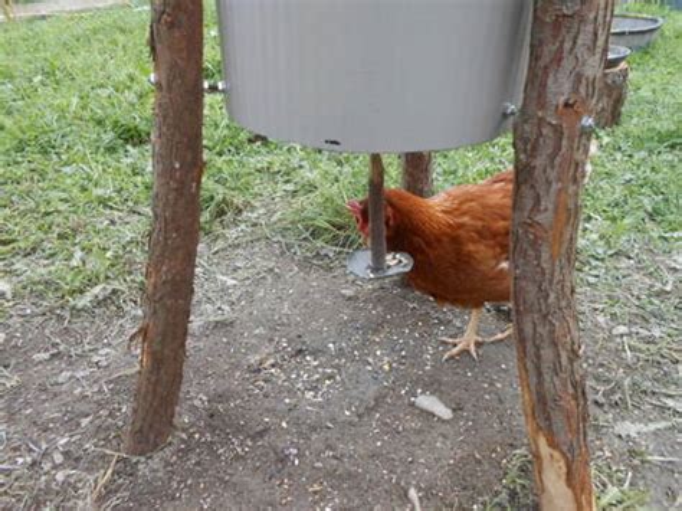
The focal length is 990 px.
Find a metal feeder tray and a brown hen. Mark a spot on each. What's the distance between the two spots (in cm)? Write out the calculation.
Metal feeder tray: pixel (390, 268), depth ≈ 116.5 cm
Brown hen: pixel (453, 246), depth ≈ 133.2 cm
Offset in the image plane ≈ 9.8 cm
Depth offset = 133.2 − 116.5 = 16.7 cm
Distance = √(offset in the image plane² + depth offset²) = √(9.8² + 16.7²) = 19.4 cm
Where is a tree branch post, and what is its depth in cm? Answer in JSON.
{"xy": [417, 173], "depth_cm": 152.6}
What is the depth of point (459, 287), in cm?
134.7
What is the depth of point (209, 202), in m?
1.839
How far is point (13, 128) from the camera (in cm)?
214.6
